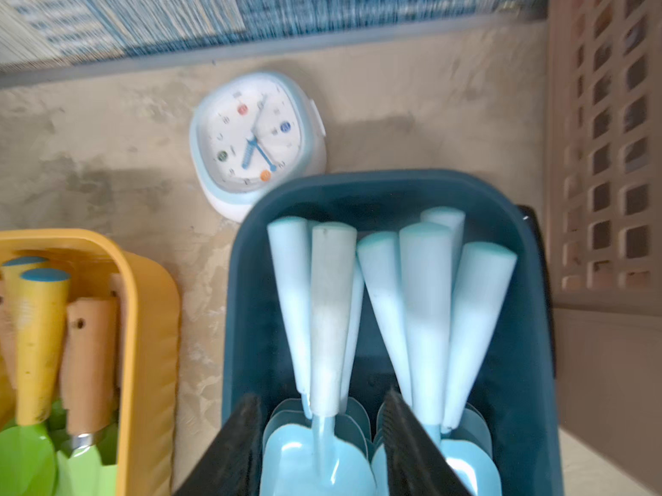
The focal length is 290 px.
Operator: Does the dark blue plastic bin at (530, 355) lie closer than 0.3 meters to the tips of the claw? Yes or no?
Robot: yes
